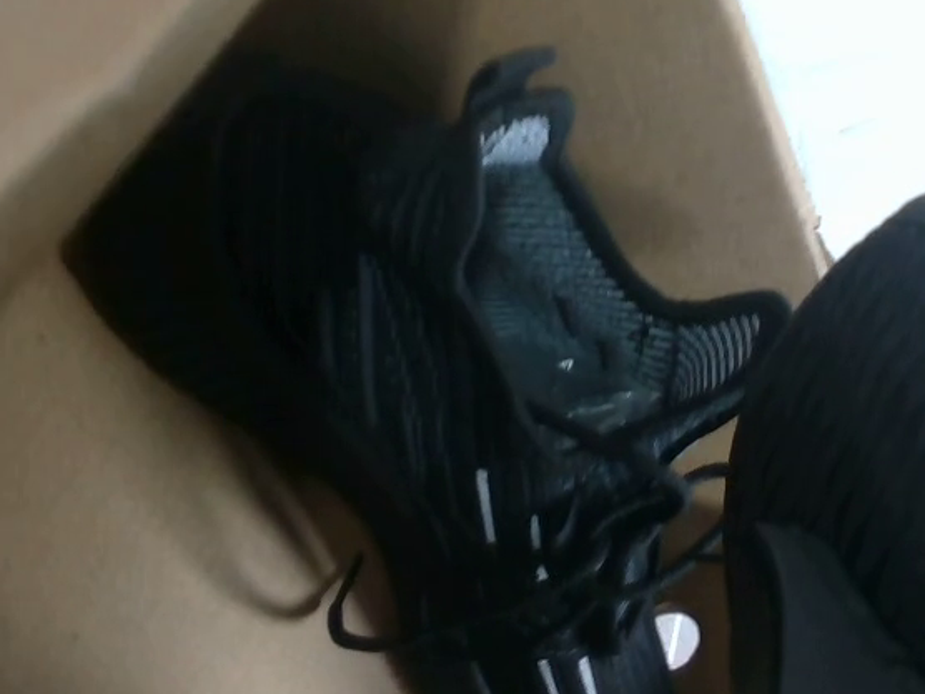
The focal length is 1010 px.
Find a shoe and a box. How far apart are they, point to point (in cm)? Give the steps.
Shoe: at (403, 297), depth ≈ 20.5 cm
Box: at (162, 566), depth ≈ 23.0 cm
Gap across the image ≈ 8.2 cm
Depth gap = 23.0 - 20.5 = 2.5 cm
Straight-line distance = sqrt(gap across the image^2 + depth gap^2) = sqrt(8.2^2 + 2.5^2) = 8.6 cm
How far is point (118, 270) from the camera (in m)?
0.22
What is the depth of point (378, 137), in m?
0.20
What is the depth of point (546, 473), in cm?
22.6
